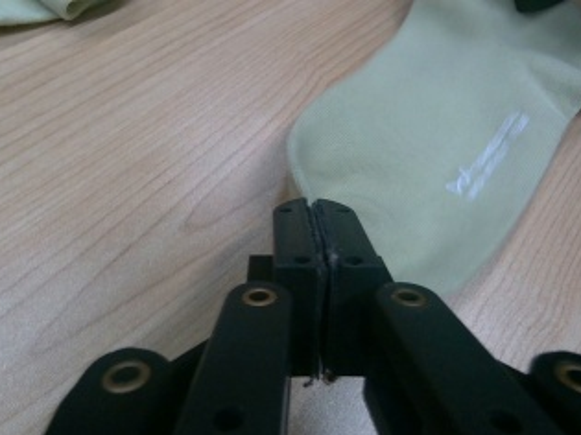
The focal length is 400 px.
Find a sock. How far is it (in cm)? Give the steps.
Location: (438, 129)
Edge pixels: (382, 49), (535, 187)
Apparent size = √((535 − 382)² + (187 − 49)²) = 206 px
True size ≈ 8.1 cm
Depth = focal length × true size ÷ apparent size = 400 × 8.1 ÷ 206 = 15.7 cm
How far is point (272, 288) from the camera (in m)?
0.072
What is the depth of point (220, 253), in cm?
11.7
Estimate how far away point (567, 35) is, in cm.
17.7
